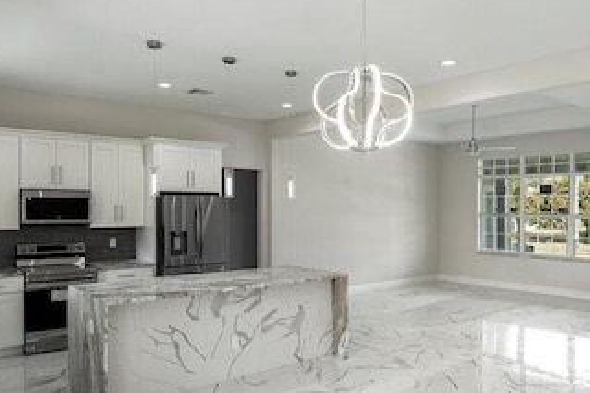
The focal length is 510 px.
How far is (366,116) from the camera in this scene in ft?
9.64

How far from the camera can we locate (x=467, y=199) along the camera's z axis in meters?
9.93

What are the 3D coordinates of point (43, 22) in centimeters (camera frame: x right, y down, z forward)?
(-192, -133, 399)

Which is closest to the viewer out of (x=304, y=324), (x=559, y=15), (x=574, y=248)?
(x=559, y=15)

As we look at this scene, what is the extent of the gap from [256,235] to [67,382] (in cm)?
389

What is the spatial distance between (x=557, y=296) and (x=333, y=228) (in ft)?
12.9

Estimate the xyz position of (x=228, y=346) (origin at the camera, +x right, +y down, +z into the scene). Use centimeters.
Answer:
(-57, 130, 444)

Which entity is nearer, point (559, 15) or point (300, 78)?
point (559, 15)

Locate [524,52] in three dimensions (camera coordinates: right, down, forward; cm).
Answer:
(208, -130, 458)

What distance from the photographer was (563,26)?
3.93 metres

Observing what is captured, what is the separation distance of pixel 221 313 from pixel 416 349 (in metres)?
2.19

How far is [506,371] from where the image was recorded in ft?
15.0

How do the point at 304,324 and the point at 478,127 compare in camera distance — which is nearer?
the point at 304,324

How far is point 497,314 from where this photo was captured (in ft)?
23.0

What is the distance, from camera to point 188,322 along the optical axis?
4.22 m

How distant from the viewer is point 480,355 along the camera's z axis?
5.09 metres

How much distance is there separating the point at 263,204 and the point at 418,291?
332 centimetres

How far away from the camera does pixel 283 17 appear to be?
12.5 ft

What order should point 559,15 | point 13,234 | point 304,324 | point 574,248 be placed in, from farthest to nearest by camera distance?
point 574,248 → point 13,234 → point 304,324 → point 559,15

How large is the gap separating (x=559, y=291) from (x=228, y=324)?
6524 mm

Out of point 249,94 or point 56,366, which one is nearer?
point 56,366

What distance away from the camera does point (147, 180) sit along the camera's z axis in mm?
6451

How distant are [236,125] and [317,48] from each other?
3.44 m
